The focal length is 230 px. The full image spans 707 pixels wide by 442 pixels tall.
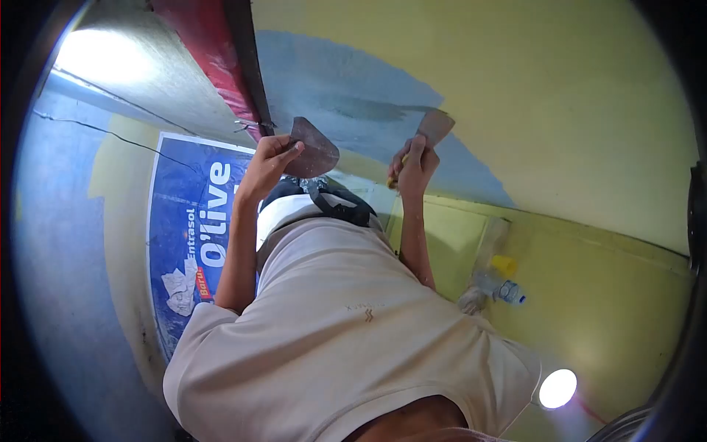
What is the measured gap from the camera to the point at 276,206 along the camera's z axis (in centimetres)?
46.5

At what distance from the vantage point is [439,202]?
154.4 cm

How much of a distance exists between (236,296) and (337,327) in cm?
25.9

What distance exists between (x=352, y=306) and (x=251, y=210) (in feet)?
0.749

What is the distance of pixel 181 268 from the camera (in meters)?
1.722

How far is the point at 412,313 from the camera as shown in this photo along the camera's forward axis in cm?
21.6

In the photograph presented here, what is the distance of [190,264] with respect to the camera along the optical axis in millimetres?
1756

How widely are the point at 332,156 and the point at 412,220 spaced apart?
0.607 ft

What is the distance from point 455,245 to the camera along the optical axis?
4.441 feet

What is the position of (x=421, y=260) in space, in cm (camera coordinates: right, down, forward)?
(11.6, 7.9, 42.0)

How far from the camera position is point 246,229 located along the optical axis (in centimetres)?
33.5

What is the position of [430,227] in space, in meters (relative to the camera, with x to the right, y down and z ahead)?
(0.493, 0.056, 1.576)

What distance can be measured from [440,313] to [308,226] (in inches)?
9.72

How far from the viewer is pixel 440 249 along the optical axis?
1.487m

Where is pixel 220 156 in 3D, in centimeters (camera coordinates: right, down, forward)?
(-122.5, -54.5, 163.8)

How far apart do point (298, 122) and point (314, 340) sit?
31.5 cm

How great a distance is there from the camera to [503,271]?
3.062ft

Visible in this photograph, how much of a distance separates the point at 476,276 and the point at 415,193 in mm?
831
